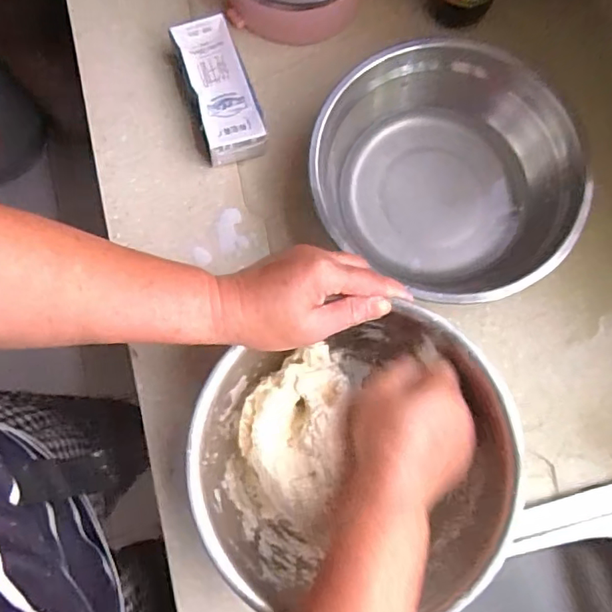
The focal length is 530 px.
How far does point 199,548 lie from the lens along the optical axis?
1.482 feet

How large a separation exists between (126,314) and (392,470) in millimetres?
191

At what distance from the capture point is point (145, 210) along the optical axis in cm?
50.0

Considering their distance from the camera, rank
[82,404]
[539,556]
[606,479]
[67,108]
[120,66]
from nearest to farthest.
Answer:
1. [606,479]
2. [120,66]
3. [539,556]
4. [82,404]
5. [67,108]

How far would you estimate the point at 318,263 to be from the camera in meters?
0.358

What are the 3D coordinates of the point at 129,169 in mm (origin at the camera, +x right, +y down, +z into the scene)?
(-169, -131, 505)

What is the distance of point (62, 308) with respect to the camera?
312mm

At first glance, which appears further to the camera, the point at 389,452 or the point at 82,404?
the point at 82,404

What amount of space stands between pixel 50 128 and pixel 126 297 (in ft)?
3.156

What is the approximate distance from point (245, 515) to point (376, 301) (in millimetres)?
200

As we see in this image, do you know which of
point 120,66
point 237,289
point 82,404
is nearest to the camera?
point 237,289

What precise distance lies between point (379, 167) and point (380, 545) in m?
0.339

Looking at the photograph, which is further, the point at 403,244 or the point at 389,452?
the point at 403,244

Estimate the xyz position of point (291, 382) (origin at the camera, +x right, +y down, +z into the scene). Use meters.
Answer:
(-0.012, 0.059, 0.409)

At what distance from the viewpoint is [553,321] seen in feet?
1.621

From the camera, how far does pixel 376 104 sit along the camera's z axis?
1.604 ft

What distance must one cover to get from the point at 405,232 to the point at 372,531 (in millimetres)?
283

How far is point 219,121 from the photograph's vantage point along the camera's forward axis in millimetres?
482

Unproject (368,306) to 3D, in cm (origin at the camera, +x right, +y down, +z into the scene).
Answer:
(4.5, 0.0, 38.0)

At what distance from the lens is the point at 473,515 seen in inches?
15.81

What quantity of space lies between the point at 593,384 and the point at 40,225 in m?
0.468

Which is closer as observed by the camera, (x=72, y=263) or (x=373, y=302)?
(x=72, y=263)

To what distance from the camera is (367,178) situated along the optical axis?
499 mm
